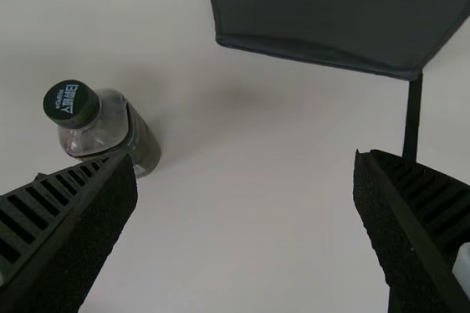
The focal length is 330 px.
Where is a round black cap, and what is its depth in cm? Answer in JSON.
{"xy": [71, 104], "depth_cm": 27.0}
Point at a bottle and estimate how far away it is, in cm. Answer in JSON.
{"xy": [97, 122], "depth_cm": 29.2}
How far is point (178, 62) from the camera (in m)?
0.469
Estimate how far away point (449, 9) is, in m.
0.340
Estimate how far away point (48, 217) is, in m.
0.078
